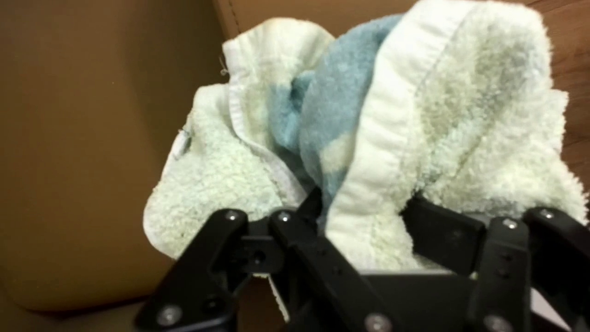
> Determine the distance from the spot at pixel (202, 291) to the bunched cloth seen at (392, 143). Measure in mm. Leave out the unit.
74
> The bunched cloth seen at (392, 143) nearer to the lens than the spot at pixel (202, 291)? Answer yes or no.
No
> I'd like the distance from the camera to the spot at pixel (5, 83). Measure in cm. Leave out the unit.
43.4
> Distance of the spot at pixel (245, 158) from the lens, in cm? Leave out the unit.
14.6
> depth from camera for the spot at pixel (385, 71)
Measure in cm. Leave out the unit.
11.5
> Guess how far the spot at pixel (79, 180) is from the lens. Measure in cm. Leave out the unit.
45.2
